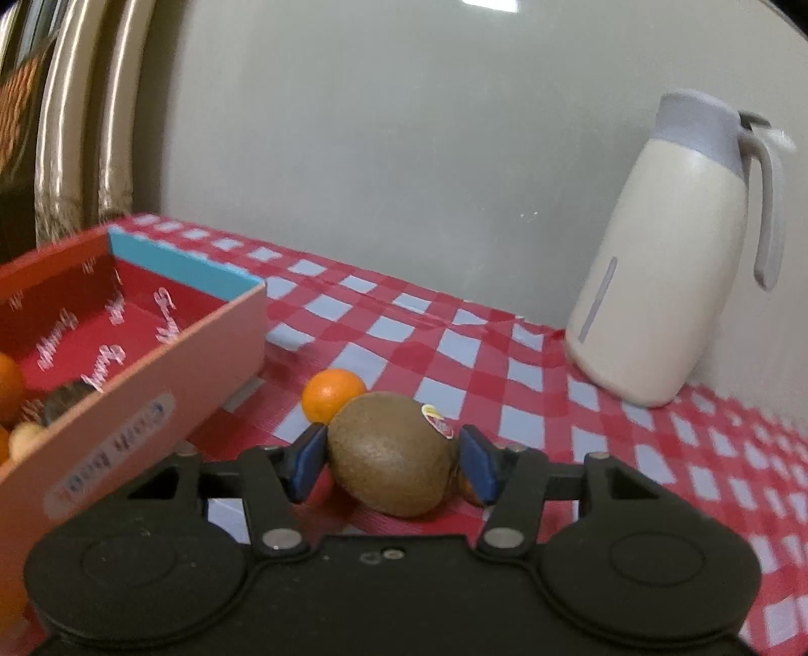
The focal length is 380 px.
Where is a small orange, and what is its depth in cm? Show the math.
Location: (332, 388)
Edges: (304, 413), (353, 373)
Size in the image = sqrt((353 - 304)^2 + (413 - 373)^2) = 63 px
Real size: about 3.2 cm
Depth = focal length * real size / size in the image = 380 * 3.2 / 63 = 19.3 cm
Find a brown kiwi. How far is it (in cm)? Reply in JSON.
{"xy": [388, 456], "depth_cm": 12.5}
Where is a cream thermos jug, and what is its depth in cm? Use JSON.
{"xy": [652, 299], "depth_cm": 23.1}
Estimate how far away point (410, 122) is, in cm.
35.3
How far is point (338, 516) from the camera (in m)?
0.147
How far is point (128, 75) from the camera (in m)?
0.341
